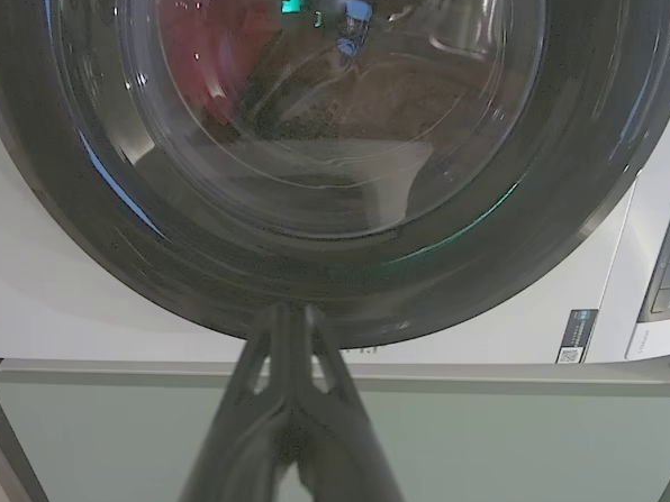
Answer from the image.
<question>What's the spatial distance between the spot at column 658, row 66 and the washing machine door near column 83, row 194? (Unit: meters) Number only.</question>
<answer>0.419</answer>
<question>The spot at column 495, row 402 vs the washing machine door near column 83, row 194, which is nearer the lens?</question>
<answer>washing machine door near column 83, row 194</answer>
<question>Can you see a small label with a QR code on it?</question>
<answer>Yes, at the lower right.</answer>
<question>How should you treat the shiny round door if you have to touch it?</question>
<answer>Gently, without scratching or knocking it.</answer>
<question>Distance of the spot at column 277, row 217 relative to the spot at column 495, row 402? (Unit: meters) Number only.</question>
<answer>0.293</answer>
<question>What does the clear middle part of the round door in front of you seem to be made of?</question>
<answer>It seems to be made of glass or clear plastic.</answer>
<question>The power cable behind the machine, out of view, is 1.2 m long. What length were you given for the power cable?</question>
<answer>1.2 m</answer>
